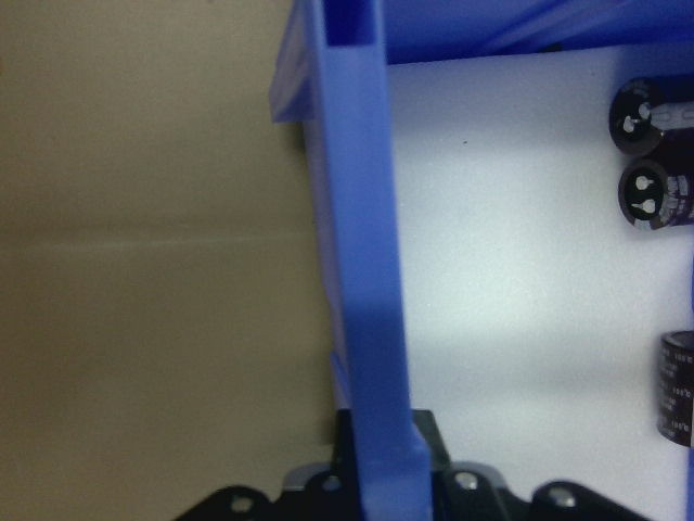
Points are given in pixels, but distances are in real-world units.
From point (215,206) to point (295,309) it is 63 mm.
Measured from the camera, point (123,506) is 262 mm away.
Weighing point (118,302) against point (429,415) for camera distance, the nearer is point (429,415).
Of point (336,494) and point (104,212), the one farther from the camera is point (104,212).
Point (295,309) appears at a camera distance of 251 mm.
Point (215,206) sits 238 mm from the camera.
